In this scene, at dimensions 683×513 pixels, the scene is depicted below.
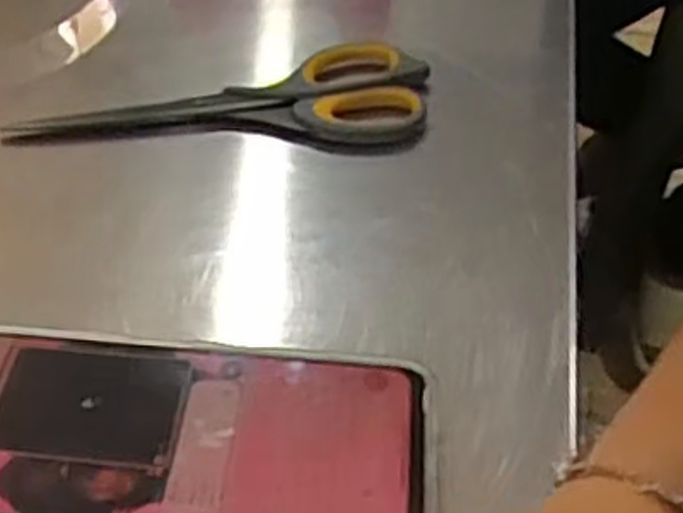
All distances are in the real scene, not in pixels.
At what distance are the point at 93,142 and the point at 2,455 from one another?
191 mm

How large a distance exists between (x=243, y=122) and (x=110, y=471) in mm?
206

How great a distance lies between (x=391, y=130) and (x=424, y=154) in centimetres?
1.8

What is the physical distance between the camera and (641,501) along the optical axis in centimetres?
22.2

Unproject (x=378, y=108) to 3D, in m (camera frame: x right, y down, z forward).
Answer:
(0.016, -0.069, 0.455)

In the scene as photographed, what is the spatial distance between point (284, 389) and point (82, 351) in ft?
0.24

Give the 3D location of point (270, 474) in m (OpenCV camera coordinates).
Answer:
(-0.022, 0.066, 0.294)

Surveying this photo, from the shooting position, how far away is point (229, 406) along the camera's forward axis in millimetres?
315

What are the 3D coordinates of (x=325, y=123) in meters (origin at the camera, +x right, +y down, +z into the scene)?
(-0.008, -0.060, 0.441)

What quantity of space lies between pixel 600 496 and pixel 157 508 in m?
0.13

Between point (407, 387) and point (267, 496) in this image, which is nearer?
point (267, 496)

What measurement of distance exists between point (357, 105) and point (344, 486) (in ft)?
0.70

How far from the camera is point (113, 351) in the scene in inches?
13.02

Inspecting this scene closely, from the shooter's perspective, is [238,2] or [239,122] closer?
[239,122]

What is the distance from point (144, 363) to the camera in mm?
327

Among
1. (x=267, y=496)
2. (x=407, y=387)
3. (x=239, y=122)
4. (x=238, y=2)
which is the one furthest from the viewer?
(x=238, y=2)

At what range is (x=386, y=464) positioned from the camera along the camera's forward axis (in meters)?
0.30

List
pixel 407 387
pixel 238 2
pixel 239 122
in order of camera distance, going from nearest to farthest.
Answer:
1. pixel 407 387
2. pixel 239 122
3. pixel 238 2

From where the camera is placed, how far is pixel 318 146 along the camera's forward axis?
43.6 centimetres

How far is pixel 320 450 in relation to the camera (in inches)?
11.93

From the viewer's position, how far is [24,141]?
44.0 centimetres

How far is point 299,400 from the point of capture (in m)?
0.32
